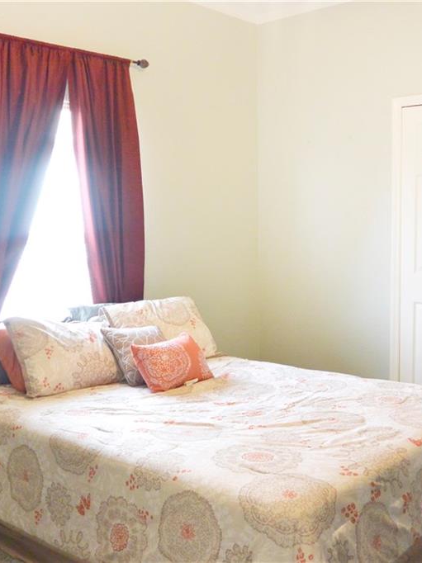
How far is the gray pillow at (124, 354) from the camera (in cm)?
346.1
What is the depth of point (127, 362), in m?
3.39
